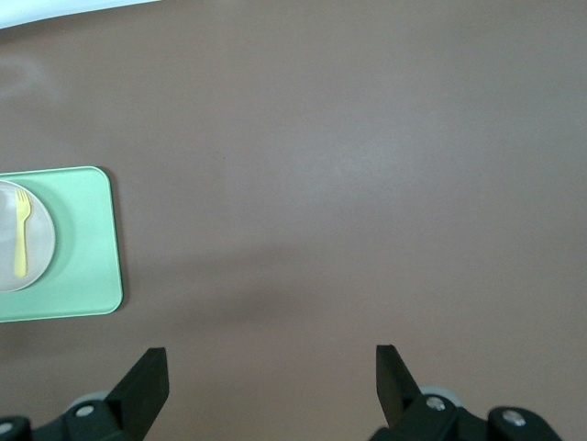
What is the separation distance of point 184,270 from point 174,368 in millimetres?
185

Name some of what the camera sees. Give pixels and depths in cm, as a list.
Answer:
- tray (83,248): 63.6 cm

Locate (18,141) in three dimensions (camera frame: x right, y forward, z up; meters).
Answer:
(-0.496, 0.629, 0.145)

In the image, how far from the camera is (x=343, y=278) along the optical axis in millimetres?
638

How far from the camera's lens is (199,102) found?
2.040ft

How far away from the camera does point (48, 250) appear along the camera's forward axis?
63.0 centimetres

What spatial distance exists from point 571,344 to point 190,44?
2.848 ft

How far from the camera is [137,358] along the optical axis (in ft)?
2.14

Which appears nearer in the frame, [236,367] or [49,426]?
[49,426]

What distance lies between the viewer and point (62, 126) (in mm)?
627

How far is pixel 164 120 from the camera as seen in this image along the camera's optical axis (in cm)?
62.4

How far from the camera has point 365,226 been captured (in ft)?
2.07

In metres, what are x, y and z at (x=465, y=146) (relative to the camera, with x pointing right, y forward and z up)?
(0.298, 0.621, 0.132)

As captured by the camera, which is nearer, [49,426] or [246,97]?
[49,426]

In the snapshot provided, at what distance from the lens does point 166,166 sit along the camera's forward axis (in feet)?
2.06

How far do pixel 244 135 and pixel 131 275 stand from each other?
12.77 inches

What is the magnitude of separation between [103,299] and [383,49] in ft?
2.20
